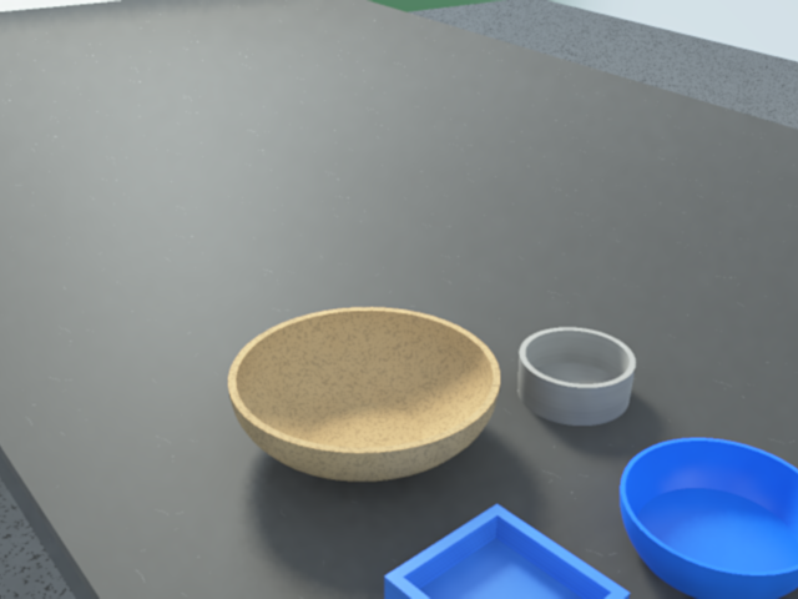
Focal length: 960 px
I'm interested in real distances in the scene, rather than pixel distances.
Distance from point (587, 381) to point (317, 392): 17.4 cm
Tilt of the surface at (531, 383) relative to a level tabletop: 89 deg
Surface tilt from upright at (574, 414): 2 deg
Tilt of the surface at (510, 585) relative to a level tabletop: 0 deg
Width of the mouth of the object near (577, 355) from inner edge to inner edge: 6.6 cm
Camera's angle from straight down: 62 deg
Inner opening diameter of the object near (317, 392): 14.4 cm
